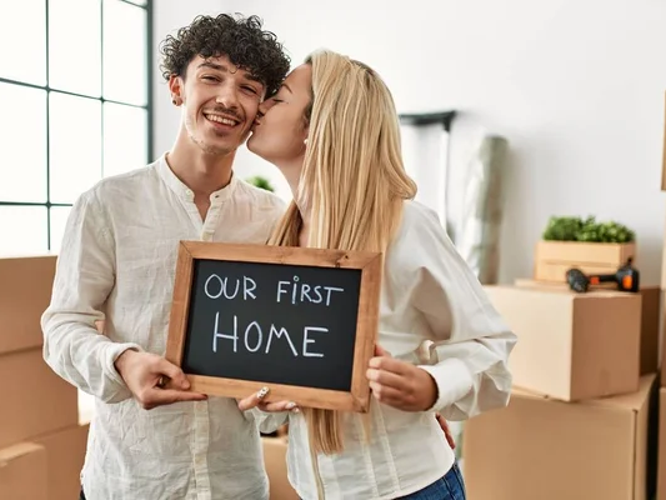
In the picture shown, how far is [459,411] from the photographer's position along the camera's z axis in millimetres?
1048

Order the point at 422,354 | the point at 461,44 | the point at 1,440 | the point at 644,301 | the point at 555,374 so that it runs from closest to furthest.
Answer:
the point at 422,354
the point at 1,440
the point at 555,374
the point at 644,301
the point at 461,44

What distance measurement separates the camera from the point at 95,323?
4.03 ft

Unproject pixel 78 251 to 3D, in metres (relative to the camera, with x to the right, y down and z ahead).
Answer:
(-0.43, 0.00, 1.19)

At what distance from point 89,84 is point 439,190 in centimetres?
172

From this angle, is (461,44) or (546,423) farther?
(461,44)

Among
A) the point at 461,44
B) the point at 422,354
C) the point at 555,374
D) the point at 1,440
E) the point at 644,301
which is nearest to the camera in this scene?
the point at 422,354

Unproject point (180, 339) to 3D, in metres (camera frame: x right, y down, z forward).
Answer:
(-0.22, 0.13, 1.04)

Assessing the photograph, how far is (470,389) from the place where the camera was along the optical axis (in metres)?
1.02

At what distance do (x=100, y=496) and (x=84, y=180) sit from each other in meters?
2.39

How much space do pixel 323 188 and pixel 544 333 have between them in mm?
1189

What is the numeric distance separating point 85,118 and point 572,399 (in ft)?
8.21

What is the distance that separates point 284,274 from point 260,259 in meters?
0.04

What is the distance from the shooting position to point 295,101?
45.6 inches

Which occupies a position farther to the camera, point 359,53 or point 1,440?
point 359,53

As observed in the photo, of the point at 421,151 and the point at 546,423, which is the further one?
the point at 421,151

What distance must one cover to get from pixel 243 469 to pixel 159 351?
256 mm

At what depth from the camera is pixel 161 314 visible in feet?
3.97

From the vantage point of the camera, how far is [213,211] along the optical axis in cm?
128

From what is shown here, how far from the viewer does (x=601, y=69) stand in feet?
8.89

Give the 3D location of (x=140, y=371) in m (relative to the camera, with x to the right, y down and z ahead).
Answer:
(-0.28, 0.17, 1.02)

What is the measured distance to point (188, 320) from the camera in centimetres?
106

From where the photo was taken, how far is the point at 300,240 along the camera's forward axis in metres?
1.19
